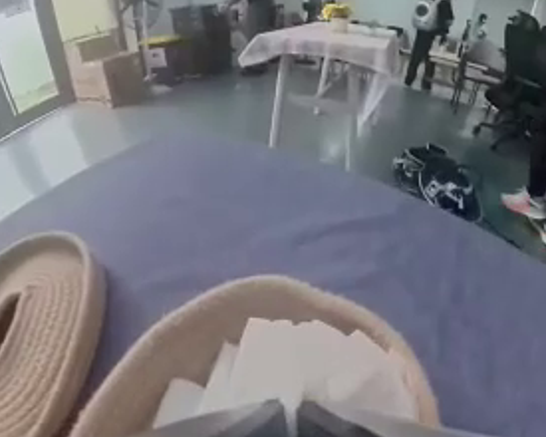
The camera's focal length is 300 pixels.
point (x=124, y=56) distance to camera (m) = 2.85
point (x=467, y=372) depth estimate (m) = 0.18
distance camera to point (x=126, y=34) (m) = 3.39
